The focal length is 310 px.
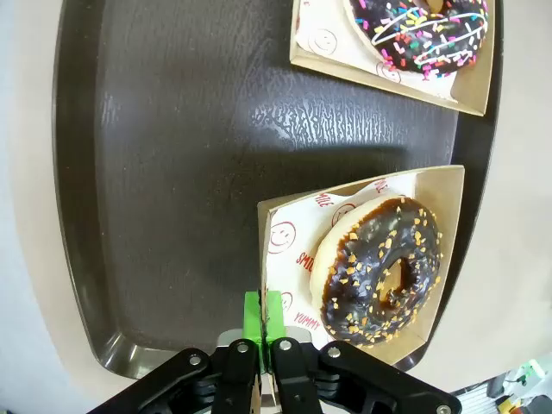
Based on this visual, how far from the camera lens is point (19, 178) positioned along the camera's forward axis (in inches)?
7.22

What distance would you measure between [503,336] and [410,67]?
37.4 centimetres

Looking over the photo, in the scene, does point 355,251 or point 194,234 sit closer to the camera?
point 355,251

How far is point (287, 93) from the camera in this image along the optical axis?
0.184m

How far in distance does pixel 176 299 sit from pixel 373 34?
0.734 feet

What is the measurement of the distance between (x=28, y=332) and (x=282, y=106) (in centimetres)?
32.2

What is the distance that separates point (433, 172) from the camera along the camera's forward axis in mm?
176

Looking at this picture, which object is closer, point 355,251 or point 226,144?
point 355,251

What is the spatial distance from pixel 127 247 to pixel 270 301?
0.130 meters

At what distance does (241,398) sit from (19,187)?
228 mm

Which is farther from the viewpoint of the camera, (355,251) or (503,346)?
(503,346)

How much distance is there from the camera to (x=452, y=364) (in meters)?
0.308

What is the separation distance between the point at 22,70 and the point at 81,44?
2.49 inches

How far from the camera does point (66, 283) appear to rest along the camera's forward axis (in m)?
0.217

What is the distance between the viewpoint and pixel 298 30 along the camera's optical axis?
0.527ft

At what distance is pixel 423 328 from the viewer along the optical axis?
0.695ft

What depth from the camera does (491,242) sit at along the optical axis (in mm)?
250

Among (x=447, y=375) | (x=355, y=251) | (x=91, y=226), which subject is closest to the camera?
(x=355, y=251)

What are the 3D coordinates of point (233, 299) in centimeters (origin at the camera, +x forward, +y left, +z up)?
(23.2, 2.8, -6.6)

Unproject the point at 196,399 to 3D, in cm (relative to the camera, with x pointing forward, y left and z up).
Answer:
(8.8, 2.4, -6.1)

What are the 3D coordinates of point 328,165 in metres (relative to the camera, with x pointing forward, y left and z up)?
(0.203, -0.038, 0.032)

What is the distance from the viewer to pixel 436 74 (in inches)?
6.07

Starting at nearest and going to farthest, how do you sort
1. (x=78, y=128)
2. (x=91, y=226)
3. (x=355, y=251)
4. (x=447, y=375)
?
(x=355, y=251)
(x=78, y=128)
(x=91, y=226)
(x=447, y=375)
